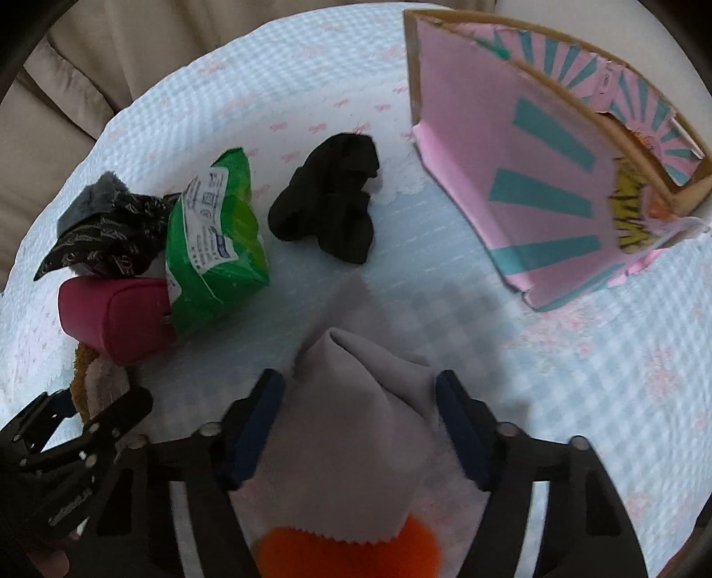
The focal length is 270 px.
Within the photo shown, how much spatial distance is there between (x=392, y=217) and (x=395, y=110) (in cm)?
10.9

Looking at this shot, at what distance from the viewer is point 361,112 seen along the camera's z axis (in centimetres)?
17.9

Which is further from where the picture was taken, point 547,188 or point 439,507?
point 439,507

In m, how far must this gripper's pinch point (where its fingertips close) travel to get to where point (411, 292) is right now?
0.047

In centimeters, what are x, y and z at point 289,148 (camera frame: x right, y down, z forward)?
(-4.8, -10.8, 17.1)

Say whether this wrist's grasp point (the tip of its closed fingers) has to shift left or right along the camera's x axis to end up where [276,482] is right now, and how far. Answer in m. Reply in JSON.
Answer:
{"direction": "left", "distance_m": 0.039}

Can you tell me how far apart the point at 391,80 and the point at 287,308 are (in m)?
0.231

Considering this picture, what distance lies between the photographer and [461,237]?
0.137 meters

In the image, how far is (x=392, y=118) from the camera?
17.3 cm

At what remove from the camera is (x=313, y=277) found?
0.460ft

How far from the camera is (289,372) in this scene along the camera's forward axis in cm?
12.6

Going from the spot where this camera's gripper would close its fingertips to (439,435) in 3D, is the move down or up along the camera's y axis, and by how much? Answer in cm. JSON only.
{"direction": "down", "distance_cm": 2.7}

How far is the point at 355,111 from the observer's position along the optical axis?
0.180 meters

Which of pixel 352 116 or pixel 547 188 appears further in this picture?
pixel 352 116

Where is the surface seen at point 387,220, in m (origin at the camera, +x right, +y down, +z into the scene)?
(0.017, -0.043, 0.145)

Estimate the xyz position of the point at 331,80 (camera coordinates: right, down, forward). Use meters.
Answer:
(-0.024, -0.215, 0.204)

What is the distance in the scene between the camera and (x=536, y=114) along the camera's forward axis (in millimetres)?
62

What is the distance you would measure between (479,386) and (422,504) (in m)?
0.065

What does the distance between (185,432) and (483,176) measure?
0.210 m

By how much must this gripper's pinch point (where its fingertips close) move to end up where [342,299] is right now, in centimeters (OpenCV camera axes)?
(-0.8, -3.7, 0.4)

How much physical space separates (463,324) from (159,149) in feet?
1.074

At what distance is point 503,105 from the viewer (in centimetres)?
7.5

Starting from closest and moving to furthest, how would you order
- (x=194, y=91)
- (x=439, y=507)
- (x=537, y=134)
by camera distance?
(x=537, y=134)
(x=439, y=507)
(x=194, y=91)

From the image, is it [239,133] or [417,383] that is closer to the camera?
[417,383]

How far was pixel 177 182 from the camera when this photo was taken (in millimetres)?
177

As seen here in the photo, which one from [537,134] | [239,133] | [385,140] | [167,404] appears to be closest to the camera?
[537,134]
